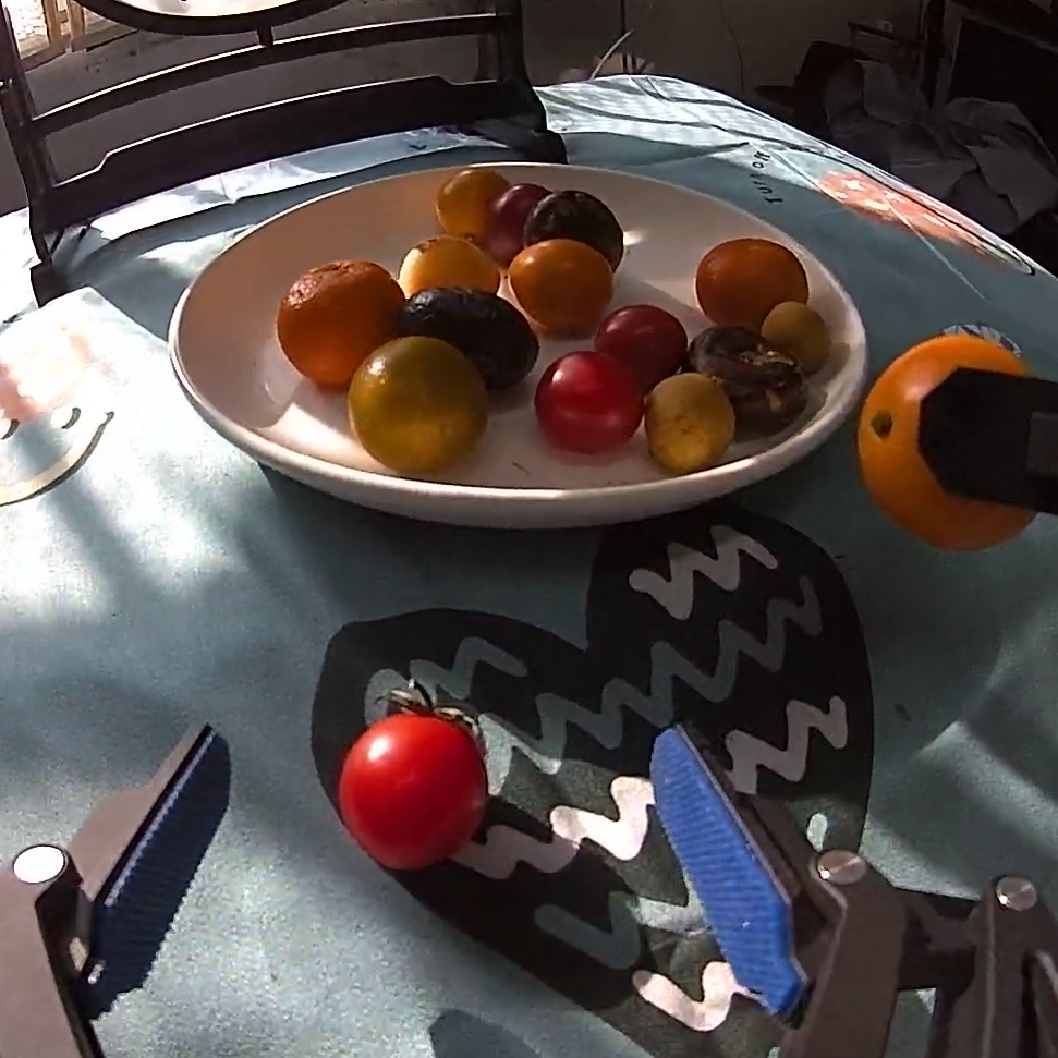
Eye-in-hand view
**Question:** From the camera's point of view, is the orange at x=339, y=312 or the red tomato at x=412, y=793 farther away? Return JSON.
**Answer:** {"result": "orange"}

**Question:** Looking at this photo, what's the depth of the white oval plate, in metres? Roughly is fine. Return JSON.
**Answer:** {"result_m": 0.23}

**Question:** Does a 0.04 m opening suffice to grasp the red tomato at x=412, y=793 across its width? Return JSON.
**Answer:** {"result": true}

